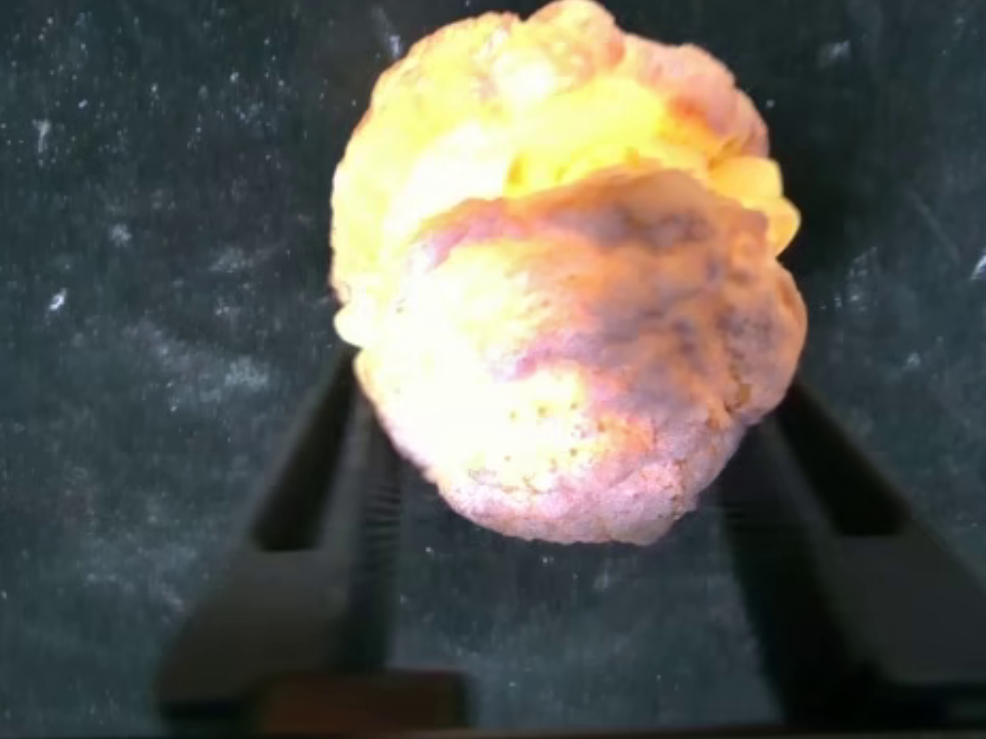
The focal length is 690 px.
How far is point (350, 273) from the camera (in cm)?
9.8
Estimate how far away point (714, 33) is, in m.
0.113
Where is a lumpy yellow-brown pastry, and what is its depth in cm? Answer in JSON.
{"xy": [571, 316], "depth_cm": 7.2}
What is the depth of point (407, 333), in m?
0.081
